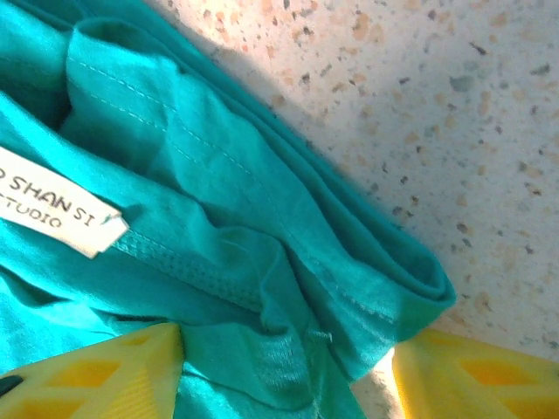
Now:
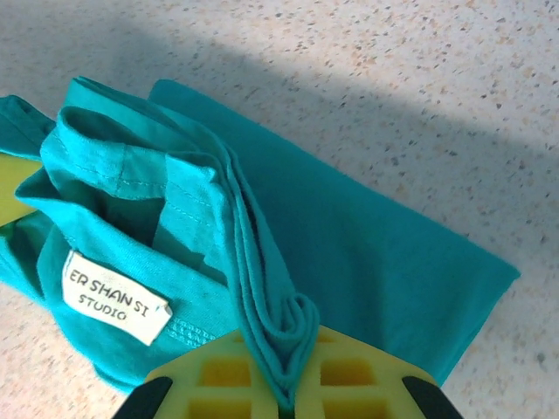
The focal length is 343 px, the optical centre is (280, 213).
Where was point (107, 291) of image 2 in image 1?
moved
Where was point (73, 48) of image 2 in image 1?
out of view
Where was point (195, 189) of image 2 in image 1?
moved
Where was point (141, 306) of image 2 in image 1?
moved
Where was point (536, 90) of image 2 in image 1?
out of view
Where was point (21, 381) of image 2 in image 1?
out of view
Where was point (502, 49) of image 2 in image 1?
out of view
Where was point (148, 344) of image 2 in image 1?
moved
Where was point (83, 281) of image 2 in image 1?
moved
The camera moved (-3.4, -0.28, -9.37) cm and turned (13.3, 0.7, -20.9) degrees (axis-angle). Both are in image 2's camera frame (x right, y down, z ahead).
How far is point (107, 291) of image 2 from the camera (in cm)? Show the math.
Match in image 1: it moved, so can't triangulate
Estimated depth: about 10.9 cm
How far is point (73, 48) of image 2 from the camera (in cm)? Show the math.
Match in image 1: out of view, so can't triangulate
Estimated depth: about 27.7 cm
